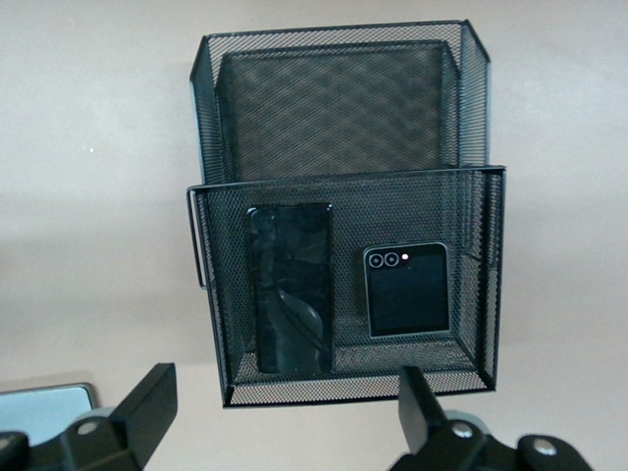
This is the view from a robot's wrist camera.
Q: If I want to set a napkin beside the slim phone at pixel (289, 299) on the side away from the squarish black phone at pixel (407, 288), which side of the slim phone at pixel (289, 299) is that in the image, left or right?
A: left
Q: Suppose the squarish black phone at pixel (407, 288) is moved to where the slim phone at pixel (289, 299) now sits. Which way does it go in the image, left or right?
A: left
